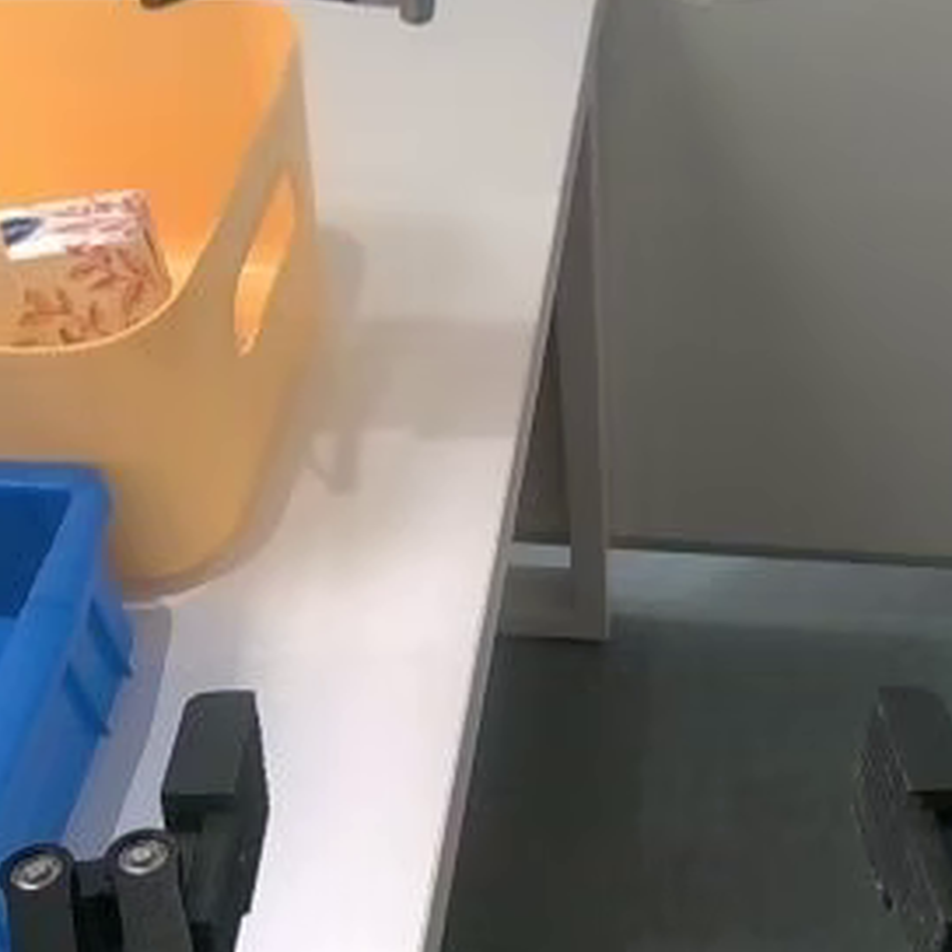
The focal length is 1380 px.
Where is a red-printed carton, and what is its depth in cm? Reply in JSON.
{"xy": [85, 264], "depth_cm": 45.0}
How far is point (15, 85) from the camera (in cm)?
49.3
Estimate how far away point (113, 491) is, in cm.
42.4
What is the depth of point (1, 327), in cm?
45.2
